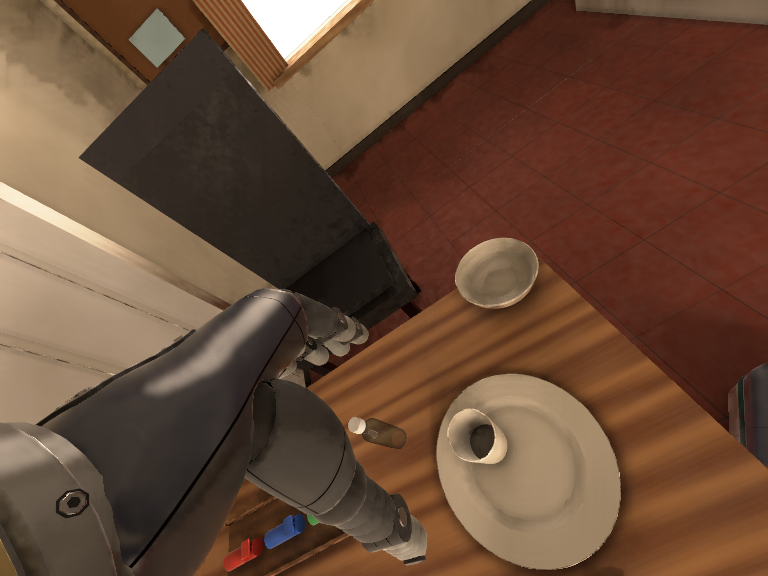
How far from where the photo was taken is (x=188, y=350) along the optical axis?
0.283 feet

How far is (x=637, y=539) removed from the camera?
1.178 feet

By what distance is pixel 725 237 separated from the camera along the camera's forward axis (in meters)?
1.110

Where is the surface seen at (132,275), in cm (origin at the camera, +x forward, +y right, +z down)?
(111.3, -89.9, -4.5)

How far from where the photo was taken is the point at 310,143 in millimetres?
2714

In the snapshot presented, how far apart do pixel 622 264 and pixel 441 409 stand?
113.9 centimetres

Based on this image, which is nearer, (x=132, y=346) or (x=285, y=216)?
(x=132, y=346)

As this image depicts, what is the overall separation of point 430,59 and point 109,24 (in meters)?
2.151

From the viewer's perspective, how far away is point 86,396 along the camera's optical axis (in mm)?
67

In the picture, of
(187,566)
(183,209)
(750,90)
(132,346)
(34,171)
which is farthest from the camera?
(750,90)

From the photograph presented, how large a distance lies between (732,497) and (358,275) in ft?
3.332

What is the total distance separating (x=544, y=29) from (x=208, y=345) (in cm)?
326.2

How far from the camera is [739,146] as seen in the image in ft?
4.056

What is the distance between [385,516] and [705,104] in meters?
2.132

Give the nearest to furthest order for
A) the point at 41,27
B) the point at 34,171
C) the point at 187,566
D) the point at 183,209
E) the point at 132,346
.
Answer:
the point at 187,566 < the point at 132,346 < the point at 183,209 < the point at 34,171 < the point at 41,27

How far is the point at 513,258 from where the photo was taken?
1.996 ft

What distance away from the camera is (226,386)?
0.079 meters

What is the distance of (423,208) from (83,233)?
5.456 feet

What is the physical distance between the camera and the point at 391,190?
2.342 m

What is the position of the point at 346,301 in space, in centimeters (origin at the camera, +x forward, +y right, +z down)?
(115.3, -13.9, 5.0)

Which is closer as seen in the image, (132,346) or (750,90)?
(132,346)

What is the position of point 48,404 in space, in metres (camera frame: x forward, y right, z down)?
(0.718, -0.774, 0.269)

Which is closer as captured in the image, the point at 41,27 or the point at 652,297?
the point at 652,297
